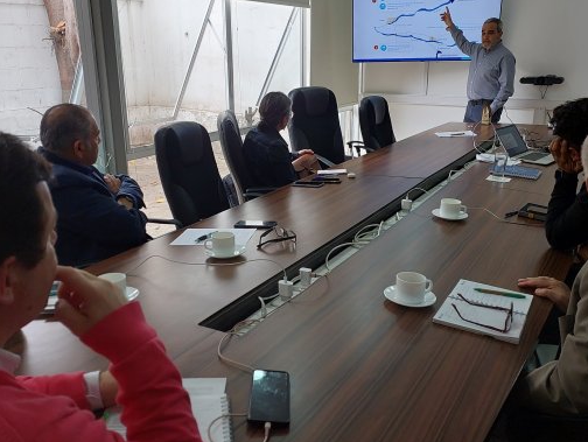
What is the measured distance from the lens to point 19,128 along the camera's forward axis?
3.69 meters

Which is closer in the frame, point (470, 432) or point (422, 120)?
point (470, 432)

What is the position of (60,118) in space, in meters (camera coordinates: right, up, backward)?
(-0.89, 0.39, -1.98)

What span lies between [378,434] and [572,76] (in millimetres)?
6116

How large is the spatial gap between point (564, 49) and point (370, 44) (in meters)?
2.22

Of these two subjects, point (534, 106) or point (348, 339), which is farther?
point (534, 106)

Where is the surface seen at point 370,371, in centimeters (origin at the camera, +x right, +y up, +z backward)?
(18, -35, -122)

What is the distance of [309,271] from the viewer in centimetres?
171

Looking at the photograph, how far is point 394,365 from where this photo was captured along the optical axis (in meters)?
1.24

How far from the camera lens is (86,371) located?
120 cm

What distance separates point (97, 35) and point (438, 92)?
448 cm

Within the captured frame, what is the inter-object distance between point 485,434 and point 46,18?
12.6 ft

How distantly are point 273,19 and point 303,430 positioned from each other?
5.71 m

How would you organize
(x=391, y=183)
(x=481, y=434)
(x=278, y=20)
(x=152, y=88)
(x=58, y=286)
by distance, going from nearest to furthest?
(x=58, y=286), (x=481, y=434), (x=391, y=183), (x=152, y=88), (x=278, y=20)

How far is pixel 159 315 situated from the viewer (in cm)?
148

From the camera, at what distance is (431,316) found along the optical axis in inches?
57.7

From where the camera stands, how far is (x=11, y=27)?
3.46 metres

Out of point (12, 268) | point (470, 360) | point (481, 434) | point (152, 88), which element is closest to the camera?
point (12, 268)

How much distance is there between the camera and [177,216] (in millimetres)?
2654

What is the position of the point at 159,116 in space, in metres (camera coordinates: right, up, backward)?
(-1.24, 0.97, -4.78)

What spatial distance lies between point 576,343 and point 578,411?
16 centimetres

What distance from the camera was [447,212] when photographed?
2278mm
